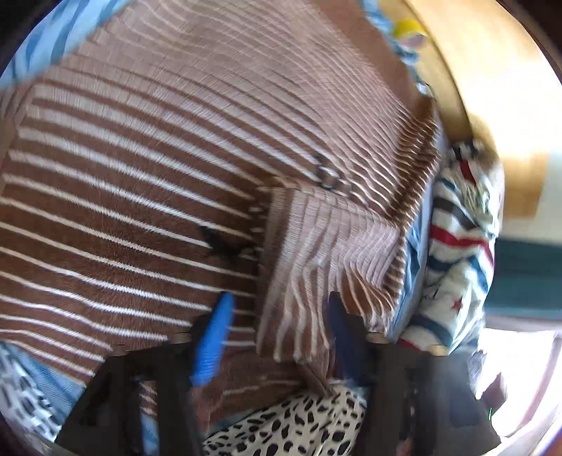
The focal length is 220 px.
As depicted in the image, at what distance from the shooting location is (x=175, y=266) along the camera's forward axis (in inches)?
5.80

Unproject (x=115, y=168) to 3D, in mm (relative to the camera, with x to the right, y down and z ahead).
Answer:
(-117, -48, 115)

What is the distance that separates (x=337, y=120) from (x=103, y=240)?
270 mm

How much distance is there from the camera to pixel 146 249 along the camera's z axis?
0.443 feet

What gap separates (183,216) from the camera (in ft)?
0.490

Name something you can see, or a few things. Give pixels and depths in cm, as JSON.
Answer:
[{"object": "brown sweater", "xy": [123, 196], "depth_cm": 12.1}]

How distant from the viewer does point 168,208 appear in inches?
5.59

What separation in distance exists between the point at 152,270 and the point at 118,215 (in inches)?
1.86

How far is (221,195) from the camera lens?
164 millimetres

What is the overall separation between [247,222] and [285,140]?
89 mm

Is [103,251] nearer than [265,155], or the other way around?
[103,251]

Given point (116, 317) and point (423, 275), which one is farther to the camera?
point (423, 275)

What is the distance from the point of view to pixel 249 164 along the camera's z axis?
0.175 m

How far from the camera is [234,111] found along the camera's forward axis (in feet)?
0.529

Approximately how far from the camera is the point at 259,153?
0.587ft

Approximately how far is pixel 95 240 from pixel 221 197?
10.4 cm

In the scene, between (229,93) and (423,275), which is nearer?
(229,93)

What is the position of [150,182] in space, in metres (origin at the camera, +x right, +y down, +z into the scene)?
(-0.093, -0.039, 0.132)
